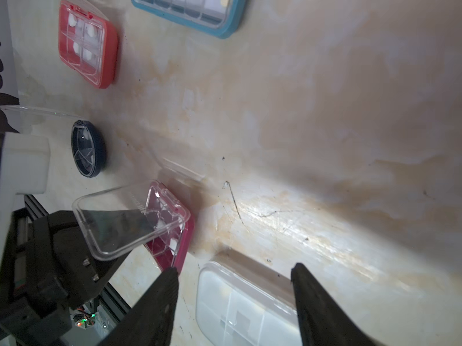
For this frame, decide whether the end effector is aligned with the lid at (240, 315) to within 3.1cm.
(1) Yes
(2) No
2
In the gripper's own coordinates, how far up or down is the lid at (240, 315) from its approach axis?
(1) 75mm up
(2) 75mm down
2
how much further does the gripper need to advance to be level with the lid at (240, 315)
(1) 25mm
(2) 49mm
1
